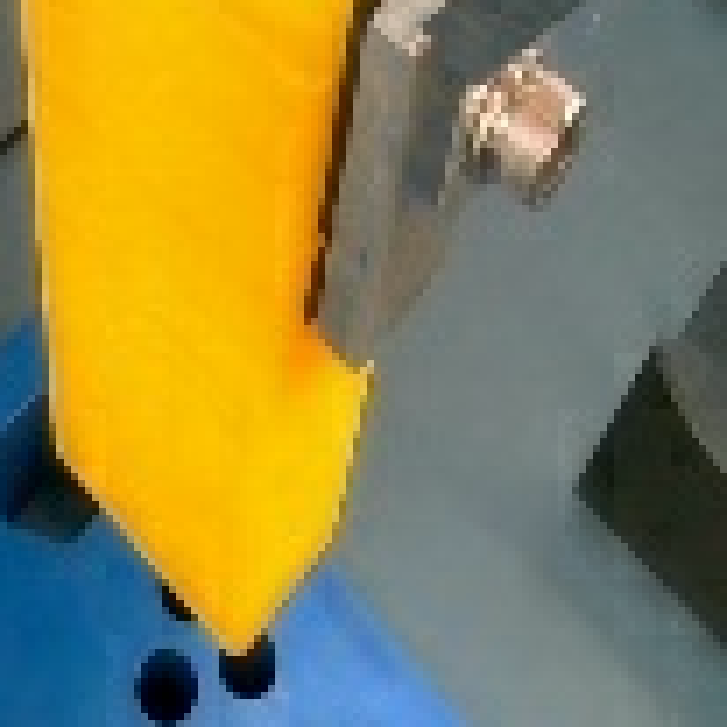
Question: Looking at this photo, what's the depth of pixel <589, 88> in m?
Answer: I'd estimate 0.556 m.

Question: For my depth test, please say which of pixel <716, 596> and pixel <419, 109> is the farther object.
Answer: My answer is pixel <716, 596>.

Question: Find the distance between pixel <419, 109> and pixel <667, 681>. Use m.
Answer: 0.354 m

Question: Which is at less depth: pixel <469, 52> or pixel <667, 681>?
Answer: Pixel <469, 52> is closest.

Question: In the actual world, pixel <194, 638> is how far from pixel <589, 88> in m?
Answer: My estimate is 0.309 m.

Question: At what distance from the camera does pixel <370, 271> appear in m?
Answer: I'd say 0.124 m.

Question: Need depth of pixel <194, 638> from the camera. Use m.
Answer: Looks like 0.347 m.

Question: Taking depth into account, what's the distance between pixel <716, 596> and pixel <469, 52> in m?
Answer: They're about 0.355 m apart.

